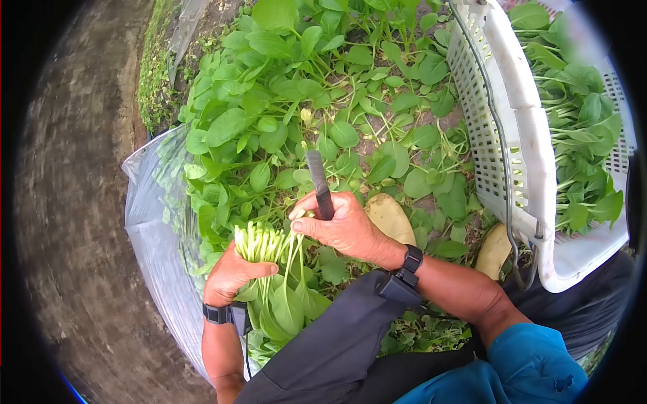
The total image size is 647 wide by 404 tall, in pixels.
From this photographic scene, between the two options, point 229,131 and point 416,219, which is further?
point 416,219

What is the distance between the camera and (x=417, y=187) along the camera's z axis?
395mm

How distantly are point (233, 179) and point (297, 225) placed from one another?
42.8 centimetres

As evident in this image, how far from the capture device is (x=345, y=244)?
0.273 m

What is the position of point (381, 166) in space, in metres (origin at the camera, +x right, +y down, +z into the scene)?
(0.115, -0.076, 0.429)

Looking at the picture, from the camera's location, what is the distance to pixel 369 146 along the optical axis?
1.492 ft

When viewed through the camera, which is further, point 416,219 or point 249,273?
point 416,219

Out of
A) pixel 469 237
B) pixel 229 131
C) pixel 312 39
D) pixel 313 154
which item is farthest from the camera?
pixel 469 237

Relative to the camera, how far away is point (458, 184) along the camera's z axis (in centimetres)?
37.4

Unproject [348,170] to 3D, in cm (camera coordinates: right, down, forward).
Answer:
(4.8, -7.3, 47.9)

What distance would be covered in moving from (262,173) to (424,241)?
1.361ft

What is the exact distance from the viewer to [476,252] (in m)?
0.399

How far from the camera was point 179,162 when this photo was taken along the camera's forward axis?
90.4cm

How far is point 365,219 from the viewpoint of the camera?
279mm

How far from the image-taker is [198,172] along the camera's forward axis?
0.451 m

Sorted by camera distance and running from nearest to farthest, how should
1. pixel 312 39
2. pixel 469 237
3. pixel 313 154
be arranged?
pixel 313 154 → pixel 312 39 → pixel 469 237

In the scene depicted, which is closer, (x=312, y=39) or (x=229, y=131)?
(x=312, y=39)

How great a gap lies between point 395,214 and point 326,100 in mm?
300

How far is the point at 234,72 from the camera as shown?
0.337m

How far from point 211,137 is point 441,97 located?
1.606 ft

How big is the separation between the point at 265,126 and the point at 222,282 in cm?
30.7

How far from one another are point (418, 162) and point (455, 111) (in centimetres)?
15.0

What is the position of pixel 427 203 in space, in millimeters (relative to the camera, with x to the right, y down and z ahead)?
(227, 3, 432)
